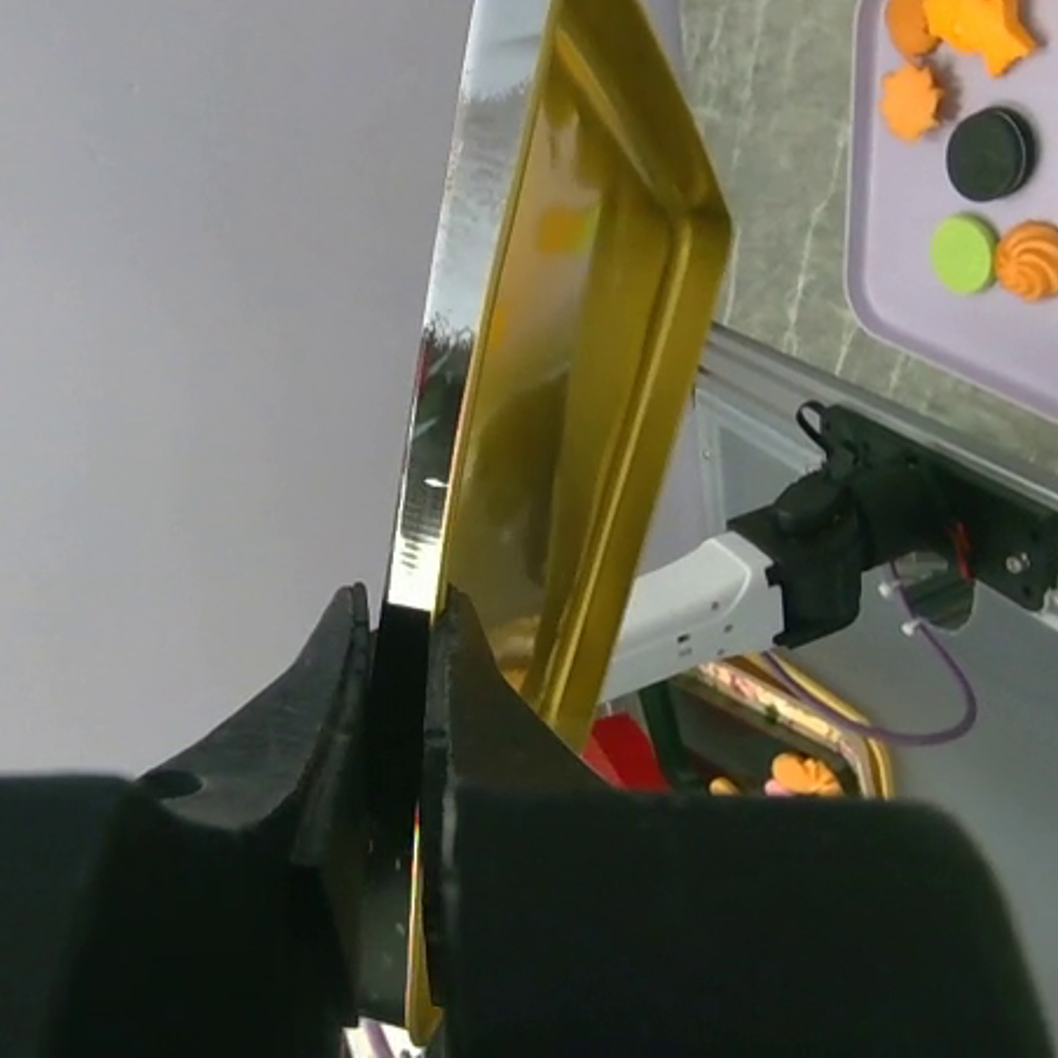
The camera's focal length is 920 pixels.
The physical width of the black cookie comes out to 4.5 cm.
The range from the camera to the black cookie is 46.3 cm.
